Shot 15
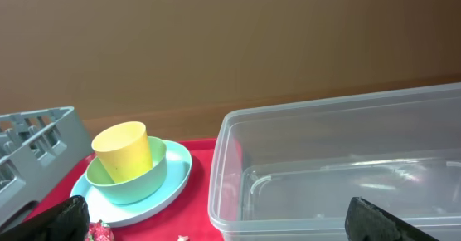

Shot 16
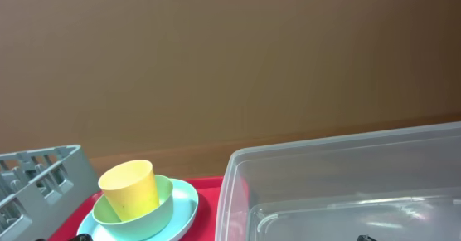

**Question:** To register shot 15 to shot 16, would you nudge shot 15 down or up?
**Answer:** Down.

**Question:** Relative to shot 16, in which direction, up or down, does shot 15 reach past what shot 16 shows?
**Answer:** Down.

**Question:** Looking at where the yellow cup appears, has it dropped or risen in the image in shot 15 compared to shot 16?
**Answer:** Risen.

